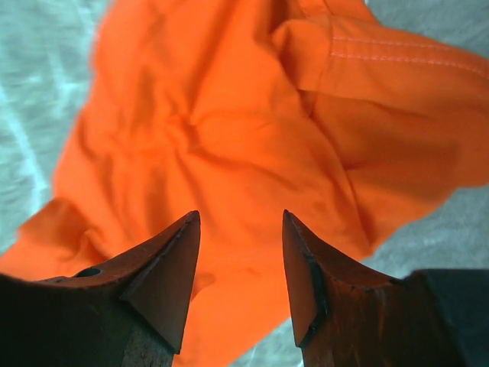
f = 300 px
Distance of the orange cloth seen at (240, 111) from the gripper fingertips?
(a) 0.061 metres (b) 0.114 metres (c) 0.214 metres (d) 0.033 metres
(a)

